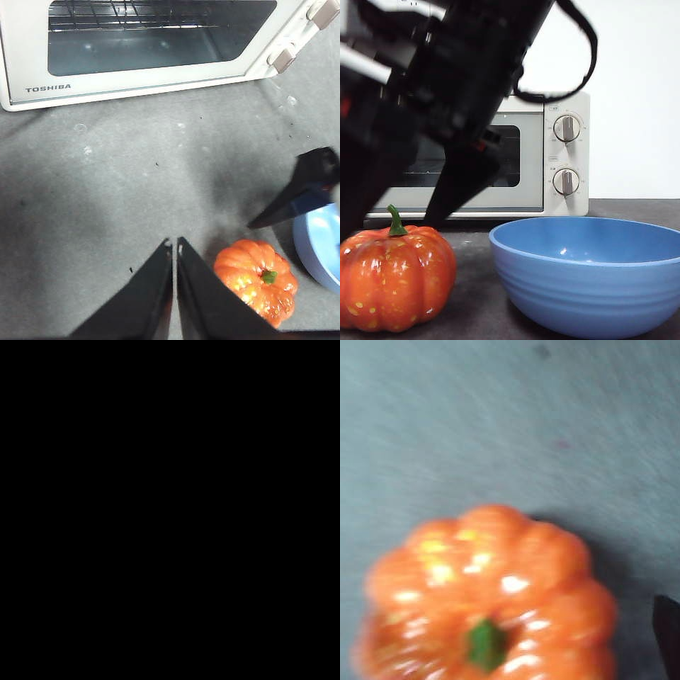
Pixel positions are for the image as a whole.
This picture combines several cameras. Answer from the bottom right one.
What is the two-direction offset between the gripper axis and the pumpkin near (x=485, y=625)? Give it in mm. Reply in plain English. For a straight-on approach to the pumpkin near (x=485, y=625), shift the end effector 2 millimetres to the left and 6 millimetres down.
